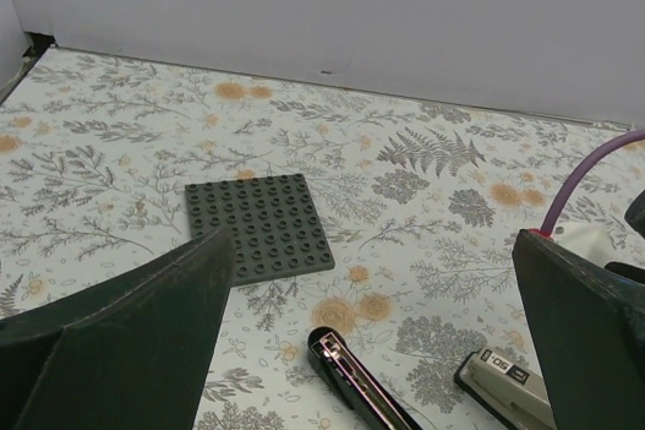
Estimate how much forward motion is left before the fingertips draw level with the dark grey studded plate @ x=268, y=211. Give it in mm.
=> Approximately 214 millimetres.
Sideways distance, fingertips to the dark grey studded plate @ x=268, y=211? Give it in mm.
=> For the dark grey studded plate @ x=268, y=211: 115 millimetres to the left.
